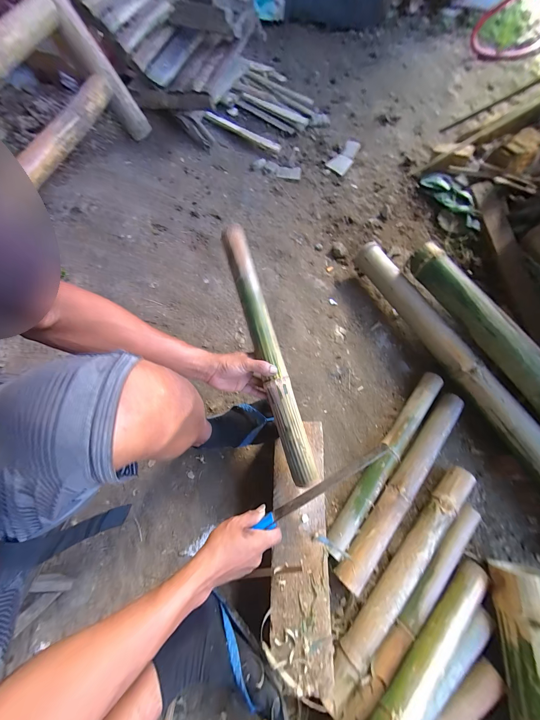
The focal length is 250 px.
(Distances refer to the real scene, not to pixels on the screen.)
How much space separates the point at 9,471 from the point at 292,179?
1.229 metres

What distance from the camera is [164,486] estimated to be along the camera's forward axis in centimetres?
59.0

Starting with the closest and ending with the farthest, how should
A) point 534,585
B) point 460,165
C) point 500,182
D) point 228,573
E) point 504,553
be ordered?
1. point 228,573
2. point 534,585
3. point 504,553
4. point 500,182
5. point 460,165

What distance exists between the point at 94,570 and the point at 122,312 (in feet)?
1.857

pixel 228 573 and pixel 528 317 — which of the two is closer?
pixel 228 573

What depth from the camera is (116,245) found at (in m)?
0.790

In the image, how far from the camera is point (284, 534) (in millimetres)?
481

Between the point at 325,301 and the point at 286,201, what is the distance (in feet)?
1.622

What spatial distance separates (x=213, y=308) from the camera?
2.493ft

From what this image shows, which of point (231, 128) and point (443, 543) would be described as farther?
point (231, 128)

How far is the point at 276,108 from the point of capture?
1.143m

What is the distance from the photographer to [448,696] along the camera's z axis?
42.4 centimetres

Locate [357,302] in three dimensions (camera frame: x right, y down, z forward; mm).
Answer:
(284, -188, 815)

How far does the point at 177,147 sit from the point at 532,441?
1500 mm

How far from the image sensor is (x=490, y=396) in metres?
0.602

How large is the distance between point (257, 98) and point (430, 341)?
4.346ft

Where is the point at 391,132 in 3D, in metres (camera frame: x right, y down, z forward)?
(0.600, -1.128, 1.234)

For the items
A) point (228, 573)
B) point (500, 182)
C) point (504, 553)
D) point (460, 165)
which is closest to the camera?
point (228, 573)

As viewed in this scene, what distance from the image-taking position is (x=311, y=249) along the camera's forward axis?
895 mm

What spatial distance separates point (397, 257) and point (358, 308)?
28.8 cm

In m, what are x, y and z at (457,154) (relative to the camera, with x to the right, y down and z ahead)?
(0.731, -0.801, 0.974)

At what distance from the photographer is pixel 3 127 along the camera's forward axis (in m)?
0.909

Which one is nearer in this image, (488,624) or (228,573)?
(228,573)
